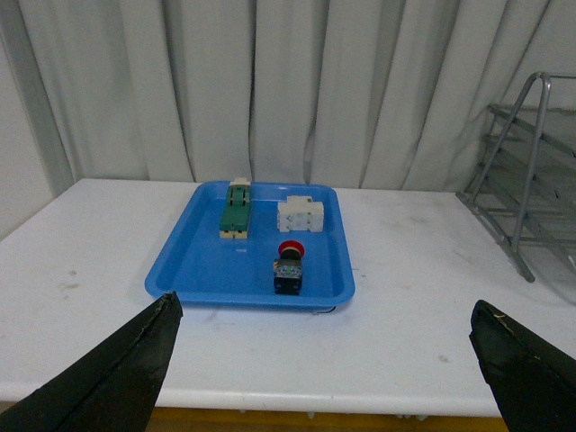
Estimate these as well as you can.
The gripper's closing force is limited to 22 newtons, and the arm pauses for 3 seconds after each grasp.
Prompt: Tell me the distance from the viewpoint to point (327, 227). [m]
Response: 0.607

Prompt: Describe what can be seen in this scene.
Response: A blue tray sits on a white table and holds three small items: a green one with a cream end, a whitish one, and a black one with a red top. A pale curtain hangs behind the table, and a grey metal frame stands at the right. Two dark gripper fingers reach in from the lower corners.

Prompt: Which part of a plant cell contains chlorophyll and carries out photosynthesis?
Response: The chloroplast

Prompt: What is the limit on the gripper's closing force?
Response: The closing force is limited to 22 newtons.

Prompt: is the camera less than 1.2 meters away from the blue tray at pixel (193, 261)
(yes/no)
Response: yes

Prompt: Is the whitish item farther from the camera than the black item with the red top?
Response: Yes, the whitish item is farther back.

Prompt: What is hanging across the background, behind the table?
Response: A pale grey curtain

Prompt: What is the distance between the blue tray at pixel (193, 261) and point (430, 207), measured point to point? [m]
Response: 0.457

